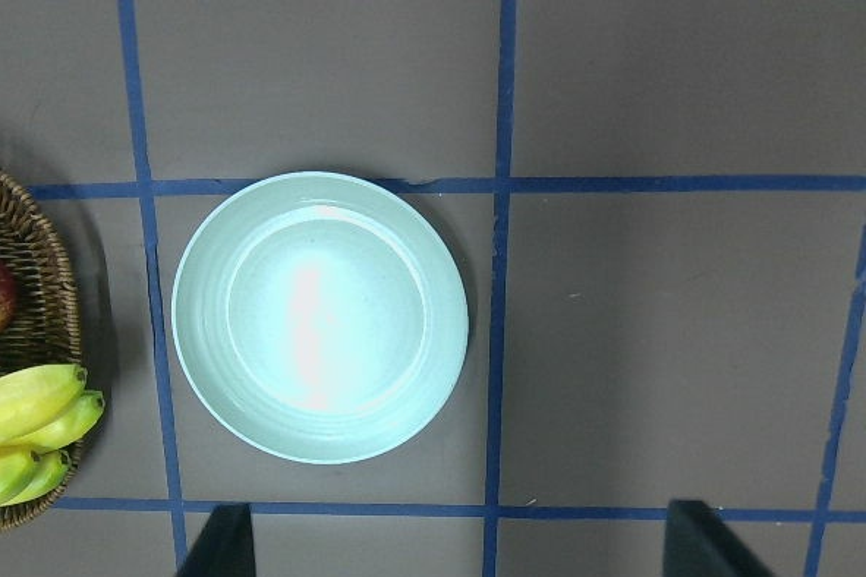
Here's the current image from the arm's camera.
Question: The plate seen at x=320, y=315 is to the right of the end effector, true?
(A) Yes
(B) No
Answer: (B)

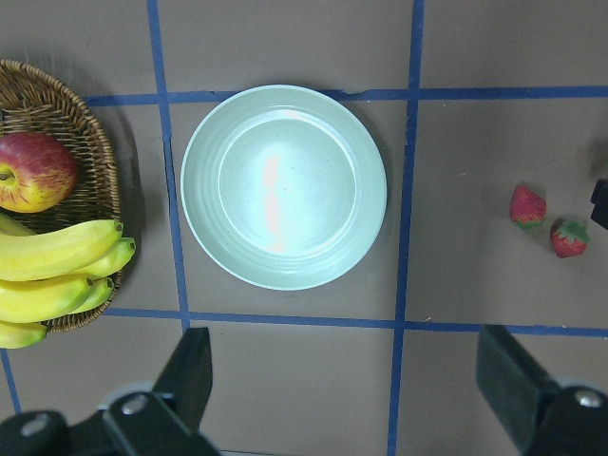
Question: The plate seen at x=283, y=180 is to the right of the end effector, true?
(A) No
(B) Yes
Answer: (A)

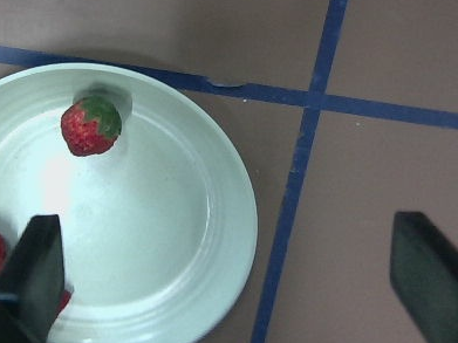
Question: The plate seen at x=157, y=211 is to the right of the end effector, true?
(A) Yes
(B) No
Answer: (B)

